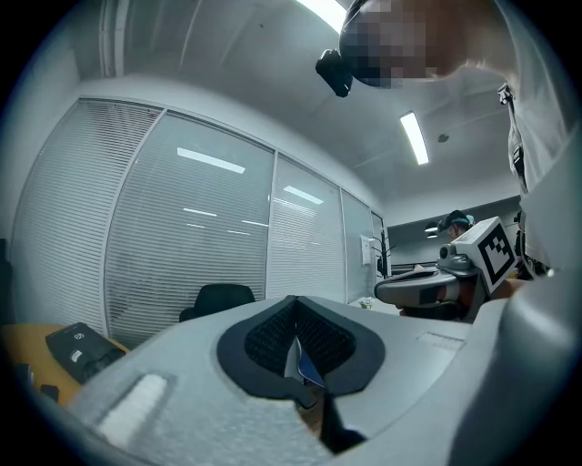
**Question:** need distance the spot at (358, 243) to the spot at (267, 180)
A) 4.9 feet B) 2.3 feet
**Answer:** A) 4.9 feet

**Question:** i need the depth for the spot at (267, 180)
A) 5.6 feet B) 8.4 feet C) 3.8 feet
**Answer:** C) 3.8 feet

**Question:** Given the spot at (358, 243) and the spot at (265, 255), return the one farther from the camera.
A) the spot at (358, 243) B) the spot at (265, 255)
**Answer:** A) the spot at (358, 243)

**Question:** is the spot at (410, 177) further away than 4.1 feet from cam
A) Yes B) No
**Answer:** A) Yes

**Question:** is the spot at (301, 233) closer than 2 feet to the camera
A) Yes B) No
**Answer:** B) No

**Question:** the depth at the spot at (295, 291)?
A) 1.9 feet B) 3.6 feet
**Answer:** B) 3.6 feet

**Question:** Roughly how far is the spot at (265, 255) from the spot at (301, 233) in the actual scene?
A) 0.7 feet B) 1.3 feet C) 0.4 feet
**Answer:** B) 1.3 feet

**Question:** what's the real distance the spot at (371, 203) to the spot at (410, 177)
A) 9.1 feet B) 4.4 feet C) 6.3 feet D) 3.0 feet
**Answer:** B) 4.4 feet

